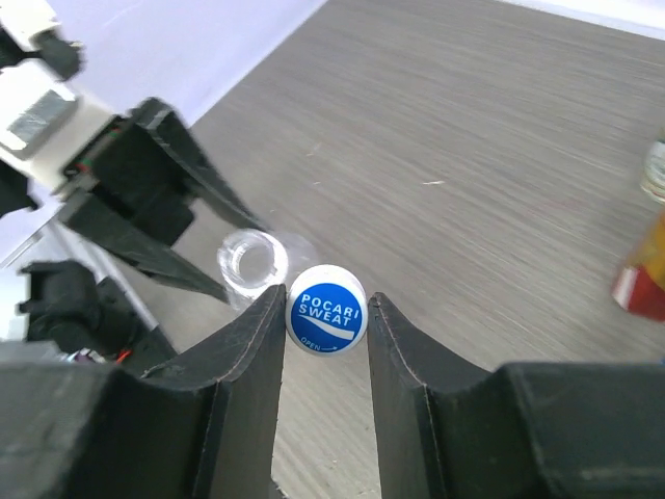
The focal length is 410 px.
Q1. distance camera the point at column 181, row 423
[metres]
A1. About 0.050 m

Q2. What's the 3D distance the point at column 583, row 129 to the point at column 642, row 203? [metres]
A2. About 0.114 m

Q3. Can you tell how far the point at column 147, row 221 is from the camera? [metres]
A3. About 0.282 m

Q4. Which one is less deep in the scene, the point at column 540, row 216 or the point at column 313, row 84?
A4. The point at column 540, row 216

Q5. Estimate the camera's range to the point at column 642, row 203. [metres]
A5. About 0.422 m

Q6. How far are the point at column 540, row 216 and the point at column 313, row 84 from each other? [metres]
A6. About 0.404 m

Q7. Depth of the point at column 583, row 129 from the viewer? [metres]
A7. About 0.480 m

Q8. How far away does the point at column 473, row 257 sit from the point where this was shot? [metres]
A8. About 0.451 m

